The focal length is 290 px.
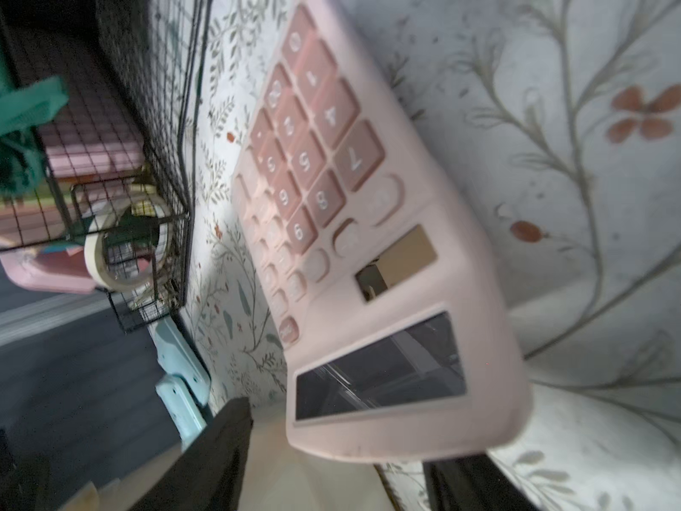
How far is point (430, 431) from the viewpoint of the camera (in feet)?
0.22

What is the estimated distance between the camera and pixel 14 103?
13.7 centimetres

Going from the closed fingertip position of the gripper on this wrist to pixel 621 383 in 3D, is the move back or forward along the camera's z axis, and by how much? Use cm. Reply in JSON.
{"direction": "back", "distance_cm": 1.8}

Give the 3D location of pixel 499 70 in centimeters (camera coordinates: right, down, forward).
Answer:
(4.3, -4.7, 7.7)

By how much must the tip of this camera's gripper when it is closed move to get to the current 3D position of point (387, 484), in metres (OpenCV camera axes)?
(0.028, 0.076, 0.074)

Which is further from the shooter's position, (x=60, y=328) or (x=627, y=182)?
(x=60, y=328)

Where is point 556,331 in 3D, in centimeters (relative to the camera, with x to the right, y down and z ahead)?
(6.3, 2.0, 8.5)

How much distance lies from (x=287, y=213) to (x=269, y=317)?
0.396 feet

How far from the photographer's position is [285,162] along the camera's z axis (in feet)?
0.37

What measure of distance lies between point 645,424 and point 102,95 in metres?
0.44

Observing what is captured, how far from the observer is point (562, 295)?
3.20 inches

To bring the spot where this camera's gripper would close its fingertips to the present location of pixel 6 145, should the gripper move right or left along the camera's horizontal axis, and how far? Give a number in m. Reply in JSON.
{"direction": "left", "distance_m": 0.182}

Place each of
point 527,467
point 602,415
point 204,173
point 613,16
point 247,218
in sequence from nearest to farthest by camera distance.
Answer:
point 613,16 → point 602,415 → point 527,467 → point 247,218 → point 204,173

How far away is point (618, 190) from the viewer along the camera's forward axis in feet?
0.22

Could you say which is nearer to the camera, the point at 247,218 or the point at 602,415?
the point at 602,415

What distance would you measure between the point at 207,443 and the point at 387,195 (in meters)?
0.07

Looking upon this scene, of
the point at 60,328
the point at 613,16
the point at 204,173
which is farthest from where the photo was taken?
the point at 60,328

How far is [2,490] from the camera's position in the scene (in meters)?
0.20

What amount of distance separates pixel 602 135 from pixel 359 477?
0.18m

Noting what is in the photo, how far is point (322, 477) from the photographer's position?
14.8 centimetres

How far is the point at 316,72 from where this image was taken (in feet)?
0.30

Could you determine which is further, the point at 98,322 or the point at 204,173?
the point at 98,322

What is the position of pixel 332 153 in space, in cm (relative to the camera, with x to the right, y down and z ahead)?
(-0.3, -3.1, 9.2)

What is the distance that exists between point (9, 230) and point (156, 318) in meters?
0.17

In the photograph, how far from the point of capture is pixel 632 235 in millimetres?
68

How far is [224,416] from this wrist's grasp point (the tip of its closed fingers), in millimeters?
36

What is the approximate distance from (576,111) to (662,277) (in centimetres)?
4.1
